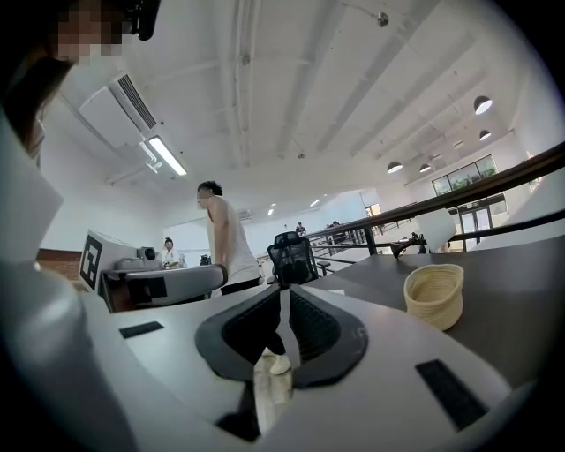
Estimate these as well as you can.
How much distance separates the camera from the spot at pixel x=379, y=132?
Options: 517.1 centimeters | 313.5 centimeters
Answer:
313.5 centimeters
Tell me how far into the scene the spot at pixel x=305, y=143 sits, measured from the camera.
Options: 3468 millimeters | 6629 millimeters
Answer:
3468 millimeters
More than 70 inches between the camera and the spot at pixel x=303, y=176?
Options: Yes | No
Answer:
Yes
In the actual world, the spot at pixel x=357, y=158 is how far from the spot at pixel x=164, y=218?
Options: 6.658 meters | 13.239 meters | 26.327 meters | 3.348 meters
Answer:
6.658 meters
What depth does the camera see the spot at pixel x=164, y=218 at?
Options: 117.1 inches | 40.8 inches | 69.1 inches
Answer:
117.1 inches
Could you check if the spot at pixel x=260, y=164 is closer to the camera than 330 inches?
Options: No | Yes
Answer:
Yes
